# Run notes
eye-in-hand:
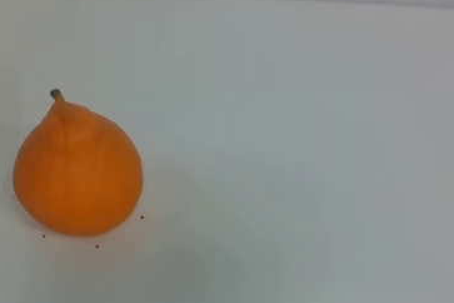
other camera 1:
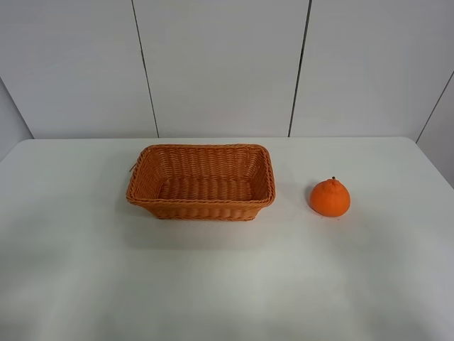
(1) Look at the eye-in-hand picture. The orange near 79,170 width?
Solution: Just about 8.1 cm.
